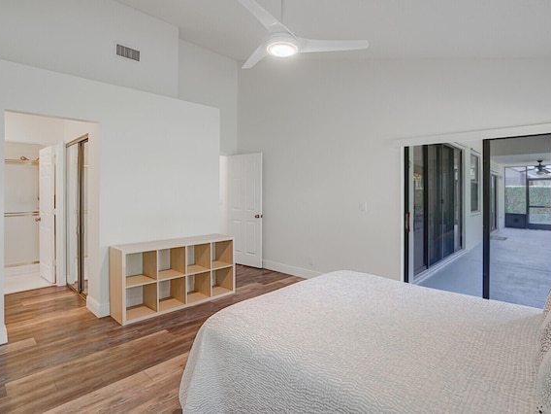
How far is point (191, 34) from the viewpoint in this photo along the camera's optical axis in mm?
4769

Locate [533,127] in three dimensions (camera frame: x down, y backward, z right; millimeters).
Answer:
(-741, -3010, 2414)

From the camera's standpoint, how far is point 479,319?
1.68 m

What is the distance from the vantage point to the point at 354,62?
431 centimetres

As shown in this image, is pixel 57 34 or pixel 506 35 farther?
pixel 57 34

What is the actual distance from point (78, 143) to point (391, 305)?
413 cm

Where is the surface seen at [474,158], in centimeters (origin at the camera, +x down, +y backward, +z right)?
(-52, -347, 215)

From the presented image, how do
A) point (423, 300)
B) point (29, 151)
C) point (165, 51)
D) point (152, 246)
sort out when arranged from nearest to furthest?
point (423, 300), point (152, 246), point (165, 51), point (29, 151)

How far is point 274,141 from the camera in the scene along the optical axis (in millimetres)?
5368

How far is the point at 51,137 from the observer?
458 cm

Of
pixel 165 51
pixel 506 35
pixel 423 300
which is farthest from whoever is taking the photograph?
pixel 165 51

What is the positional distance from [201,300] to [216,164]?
1.79m

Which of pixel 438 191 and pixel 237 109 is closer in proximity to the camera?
pixel 438 191

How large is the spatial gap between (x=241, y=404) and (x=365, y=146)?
3.54m

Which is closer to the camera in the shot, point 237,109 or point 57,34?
point 57,34

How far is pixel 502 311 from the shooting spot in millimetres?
1792

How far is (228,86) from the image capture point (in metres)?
5.79

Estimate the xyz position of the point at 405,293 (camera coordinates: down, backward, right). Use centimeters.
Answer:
(56, -211, 85)

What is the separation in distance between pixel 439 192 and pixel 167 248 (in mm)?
3262

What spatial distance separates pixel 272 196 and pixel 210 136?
5.09 ft

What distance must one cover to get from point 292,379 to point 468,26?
3.01 metres

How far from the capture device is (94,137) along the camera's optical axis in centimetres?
350

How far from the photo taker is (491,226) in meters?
3.40
